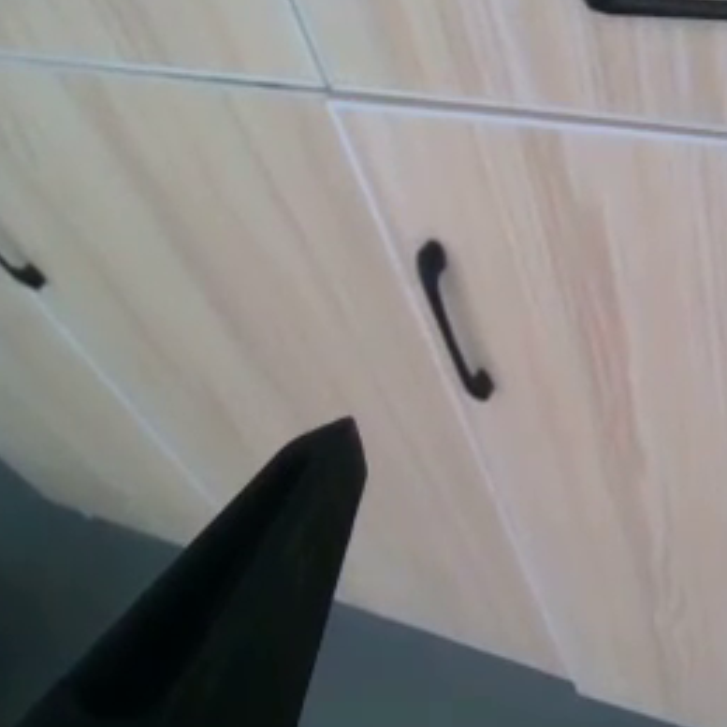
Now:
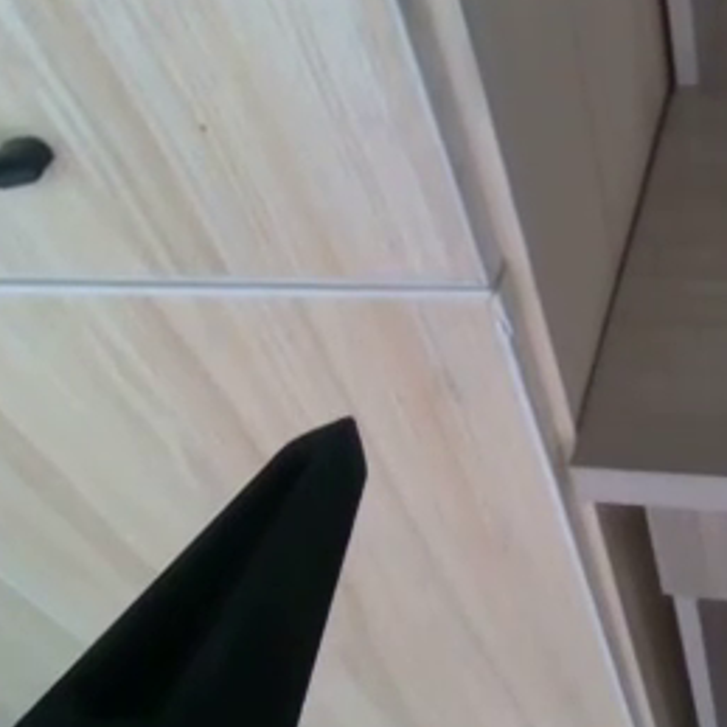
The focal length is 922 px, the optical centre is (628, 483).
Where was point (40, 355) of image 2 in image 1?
[711, 217]
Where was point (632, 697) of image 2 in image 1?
out of view
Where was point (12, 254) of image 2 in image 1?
out of view
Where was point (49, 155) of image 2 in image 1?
out of view
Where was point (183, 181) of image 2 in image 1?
out of view
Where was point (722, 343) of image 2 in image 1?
out of view
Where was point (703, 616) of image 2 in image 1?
out of view
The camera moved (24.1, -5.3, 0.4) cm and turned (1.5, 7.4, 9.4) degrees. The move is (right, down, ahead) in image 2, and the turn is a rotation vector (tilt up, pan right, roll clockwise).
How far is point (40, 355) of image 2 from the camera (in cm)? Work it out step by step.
Match in image 1: (711, 217)
Lens distortion: small
Without the rotation = (711, 217) rotated by (-1.5, -7.4, -9.4) degrees = (550, 243)
Disparity in x = 550 - 40 = 510 px
Pixels from centre = 550 - 628 = -78 px
Depth = (focal length × move right - pixels from centre × move ahead) / disparity = (922 × 24.1 - (-78) × 0.4) / 510 = (22220.2 - (-31.2)) / 510 = 22251.4 / 510 = 43.6 cm
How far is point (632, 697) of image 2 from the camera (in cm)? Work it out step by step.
Match in image 1: out of view, so can't triangulate
Estimated depth ≈ 67.0 cm
